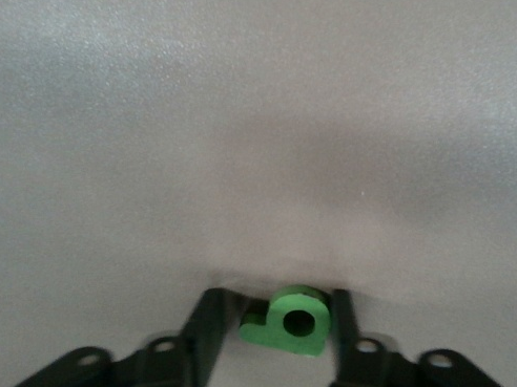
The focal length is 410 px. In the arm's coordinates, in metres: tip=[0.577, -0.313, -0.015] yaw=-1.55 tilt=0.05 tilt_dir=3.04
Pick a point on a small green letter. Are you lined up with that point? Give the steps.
Small green letter: at (290, 321)
Going straight down, the gripper lands at: (276, 328)
Gap right in the image ≈ 0.006 m
Gap up in the image ≈ 0.009 m
Image right, in the arm's axes = (cos(yaw), sin(yaw)) = (cos(-1.55), sin(-1.55)) = (0.021, -1.000)
Image up, in the arm's axes = (-sin(yaw), cos(yaw)) = (1.000, 0.021)
Move = gap right · image right + gap up · image up = 0.006 · (0.021, -1.000) + 0.009 · (1.000, 0.021) = (0.009, -0.006) m
Goal = tip + move = (0.577, -0.313) + (0.009, -0.006) = (0.586, -0.319) m
Length of the move = √(0.009² + (-0.006)²) = 0.011 m
Lined up (within 0.02 m)? 0.011 < 0.02, so yes
